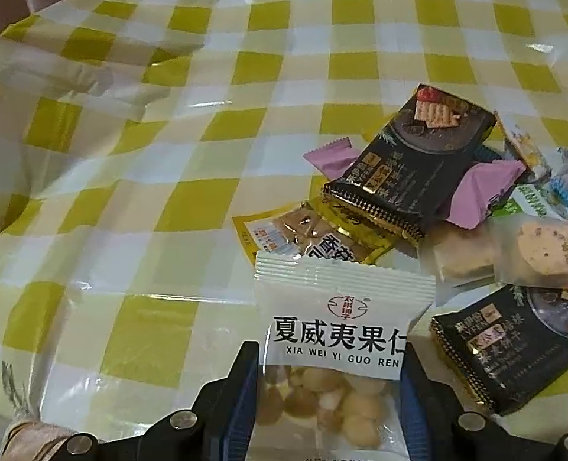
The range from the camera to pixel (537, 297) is 15.3 cm.
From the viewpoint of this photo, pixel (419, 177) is 19.0 cm away.
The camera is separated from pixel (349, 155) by 23.3 cm.
